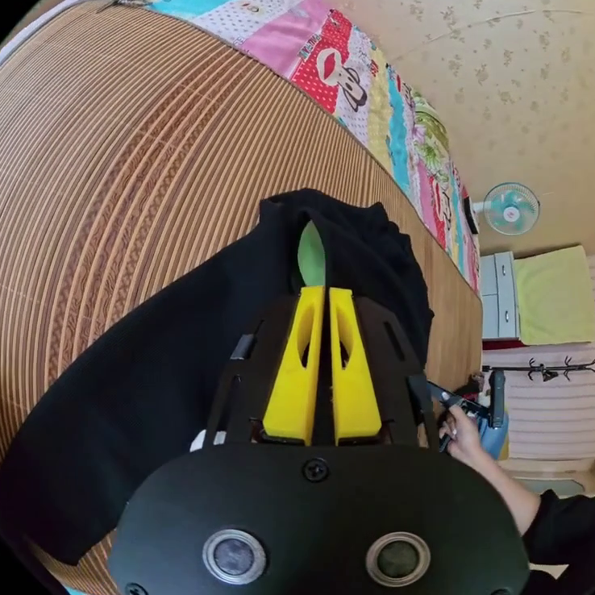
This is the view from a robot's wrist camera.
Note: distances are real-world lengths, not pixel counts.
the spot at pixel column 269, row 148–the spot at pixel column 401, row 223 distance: 35.1 centimeters
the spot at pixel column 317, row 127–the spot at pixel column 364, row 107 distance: 24.6 centimeters
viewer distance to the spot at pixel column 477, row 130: 73.9 centimeters
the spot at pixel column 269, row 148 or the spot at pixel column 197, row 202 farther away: the spot at pixel column 269, row 148
